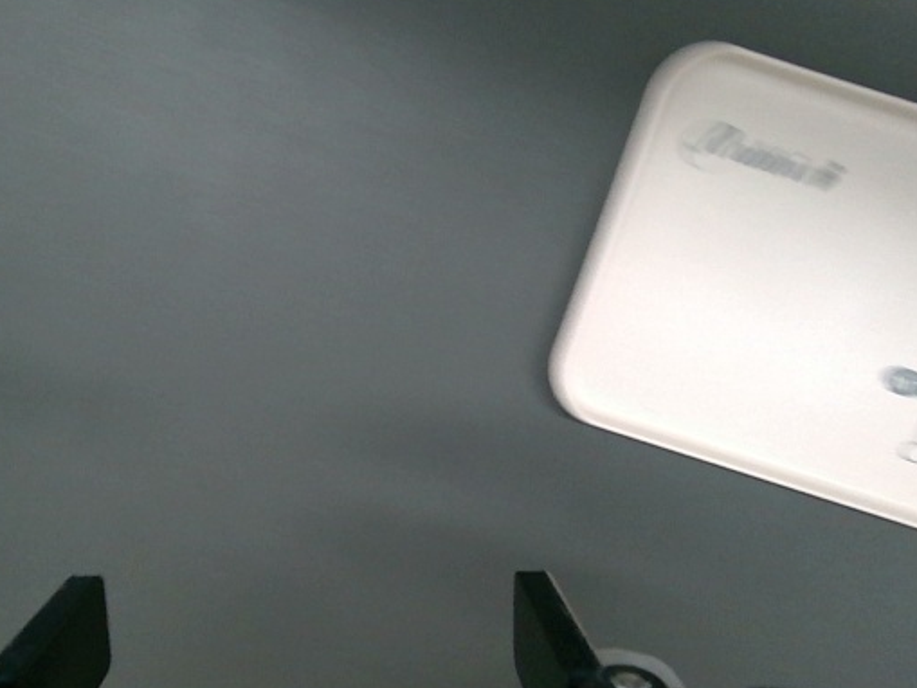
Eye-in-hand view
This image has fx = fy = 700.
how far is the tray located at (757, 330) in front of gripper along the direction its pointing -> 25.2 centimetres
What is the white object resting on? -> On a grey surface
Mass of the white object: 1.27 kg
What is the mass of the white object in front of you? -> The white object has a mass of 1.27 kg.
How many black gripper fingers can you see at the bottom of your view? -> Two fingers
Would a move to the left bring the gripper in line with the tray located at (757, 330)? Reply YES or NO. -> NO
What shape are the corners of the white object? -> The corners of the white object are rounded.
